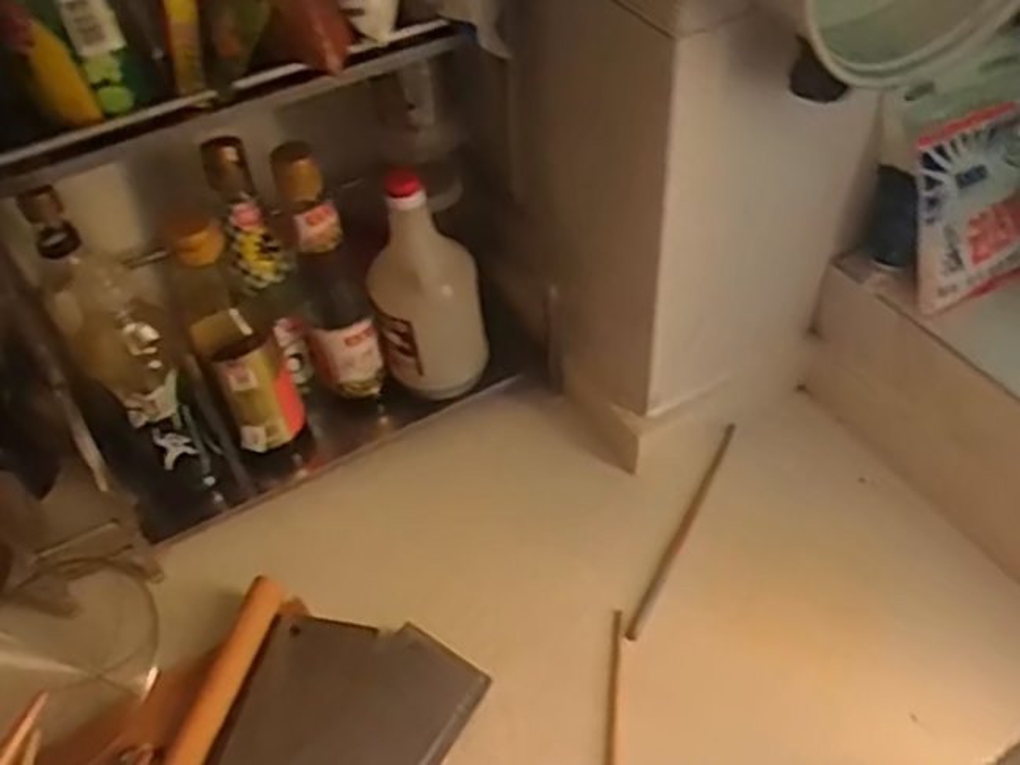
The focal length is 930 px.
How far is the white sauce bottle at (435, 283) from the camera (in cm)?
78.8
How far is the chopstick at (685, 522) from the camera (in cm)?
77.6
